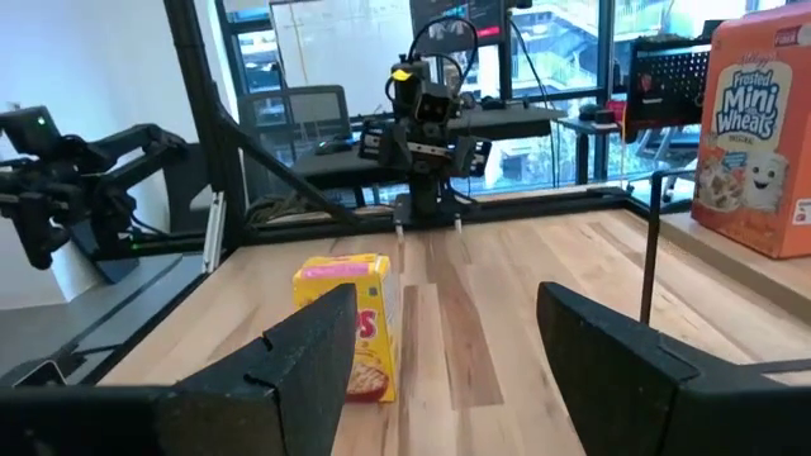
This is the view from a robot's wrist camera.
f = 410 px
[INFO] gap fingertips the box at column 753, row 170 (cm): 22
